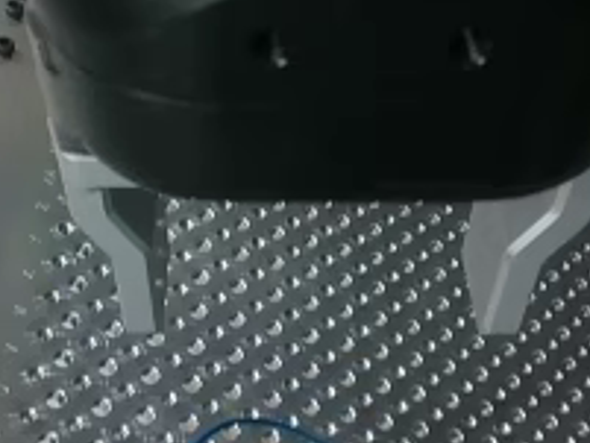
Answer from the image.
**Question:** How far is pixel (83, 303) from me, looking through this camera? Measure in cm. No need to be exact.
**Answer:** 41

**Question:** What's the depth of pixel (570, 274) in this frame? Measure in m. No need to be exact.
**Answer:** 0.55

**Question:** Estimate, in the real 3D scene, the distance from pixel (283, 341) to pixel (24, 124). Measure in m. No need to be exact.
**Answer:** 0.17

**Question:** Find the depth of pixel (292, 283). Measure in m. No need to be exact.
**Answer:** 0.47

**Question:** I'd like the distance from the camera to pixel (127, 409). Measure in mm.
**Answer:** 388

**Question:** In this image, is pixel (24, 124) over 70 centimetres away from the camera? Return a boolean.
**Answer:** false

